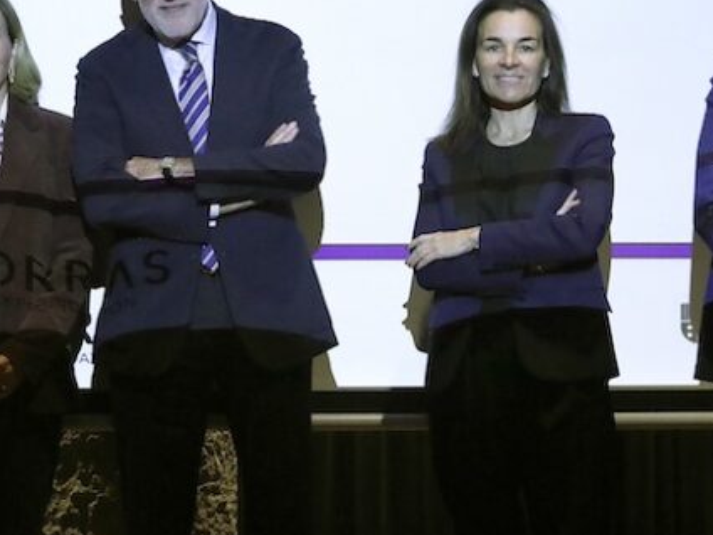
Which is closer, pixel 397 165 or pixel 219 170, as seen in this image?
pixel 219 170

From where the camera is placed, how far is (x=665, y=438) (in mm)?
5718

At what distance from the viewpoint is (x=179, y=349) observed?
3.48 m

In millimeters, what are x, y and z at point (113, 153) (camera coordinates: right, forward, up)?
(-433, 3527, 202)

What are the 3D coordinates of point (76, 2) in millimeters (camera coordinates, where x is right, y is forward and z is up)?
(-693, 4884, 658)

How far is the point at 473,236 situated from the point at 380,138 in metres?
1.48

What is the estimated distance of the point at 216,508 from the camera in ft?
14.3

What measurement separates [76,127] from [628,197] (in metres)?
1.95

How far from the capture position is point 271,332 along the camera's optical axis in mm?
3490

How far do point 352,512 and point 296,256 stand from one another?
2171 millimetres

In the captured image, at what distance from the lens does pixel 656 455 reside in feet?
18.7

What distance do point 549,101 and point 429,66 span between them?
1.37 meters

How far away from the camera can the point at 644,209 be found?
5.10m

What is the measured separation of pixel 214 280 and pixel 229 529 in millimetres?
1043

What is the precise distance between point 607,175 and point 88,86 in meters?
0.94

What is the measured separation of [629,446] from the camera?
18.7ft

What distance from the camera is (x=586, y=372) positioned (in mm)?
3501

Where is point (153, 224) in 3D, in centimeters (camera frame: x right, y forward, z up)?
(-35, 348, 7)

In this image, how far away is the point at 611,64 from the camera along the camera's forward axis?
16.6 ft

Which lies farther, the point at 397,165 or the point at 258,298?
the point at 397,165
